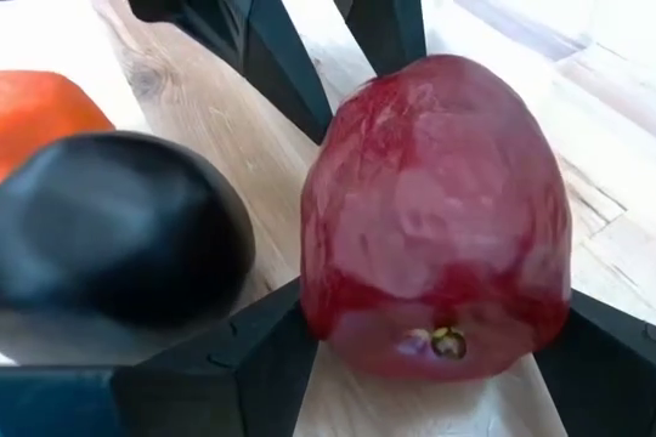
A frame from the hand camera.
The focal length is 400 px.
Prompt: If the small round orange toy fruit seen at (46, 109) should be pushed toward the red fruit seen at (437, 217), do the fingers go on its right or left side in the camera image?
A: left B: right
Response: A

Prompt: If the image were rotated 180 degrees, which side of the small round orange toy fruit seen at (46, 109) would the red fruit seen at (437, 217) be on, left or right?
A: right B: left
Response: B

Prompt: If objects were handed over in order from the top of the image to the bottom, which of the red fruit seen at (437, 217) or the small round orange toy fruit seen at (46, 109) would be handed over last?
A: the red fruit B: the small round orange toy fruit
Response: A

